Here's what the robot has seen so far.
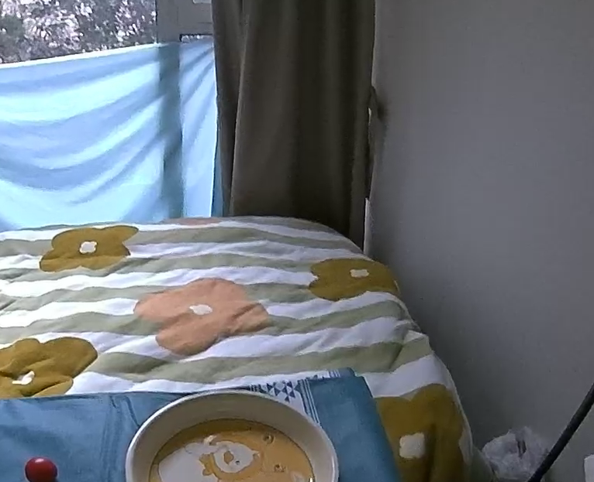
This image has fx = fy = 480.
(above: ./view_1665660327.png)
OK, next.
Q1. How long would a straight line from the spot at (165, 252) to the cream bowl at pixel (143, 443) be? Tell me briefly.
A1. Close to 0.88 m.

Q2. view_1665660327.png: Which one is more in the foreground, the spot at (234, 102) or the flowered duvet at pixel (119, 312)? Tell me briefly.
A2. Closer: the flowered duvet at pixel (119, 312)

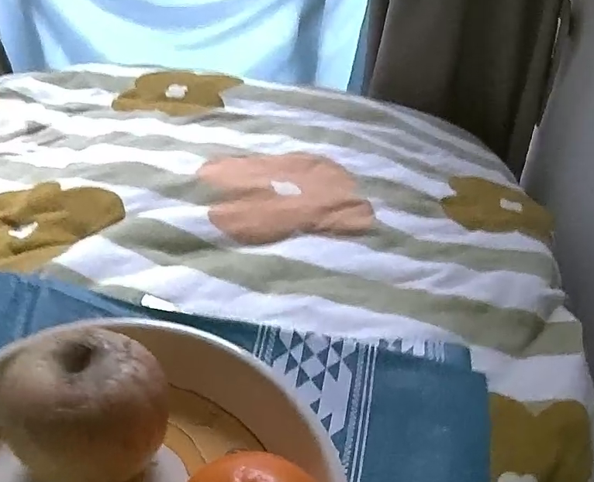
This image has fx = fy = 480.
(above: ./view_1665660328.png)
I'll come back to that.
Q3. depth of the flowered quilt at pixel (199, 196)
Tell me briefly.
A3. About 0.72 m.

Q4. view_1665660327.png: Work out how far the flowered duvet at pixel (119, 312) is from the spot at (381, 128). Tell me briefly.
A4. Best guess: 1.02 m.

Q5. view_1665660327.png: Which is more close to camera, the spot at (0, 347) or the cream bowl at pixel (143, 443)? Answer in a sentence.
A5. The cream bowl at pixel (143, 443) is closer to the camera.

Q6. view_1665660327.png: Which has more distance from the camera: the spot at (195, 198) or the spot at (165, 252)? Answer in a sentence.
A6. My answer is the spot at (195, 198).

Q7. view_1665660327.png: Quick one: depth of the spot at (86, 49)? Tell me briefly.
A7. Estimated at 1.48 m.

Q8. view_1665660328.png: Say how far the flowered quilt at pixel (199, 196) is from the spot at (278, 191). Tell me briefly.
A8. Straight line: 0.13 m.

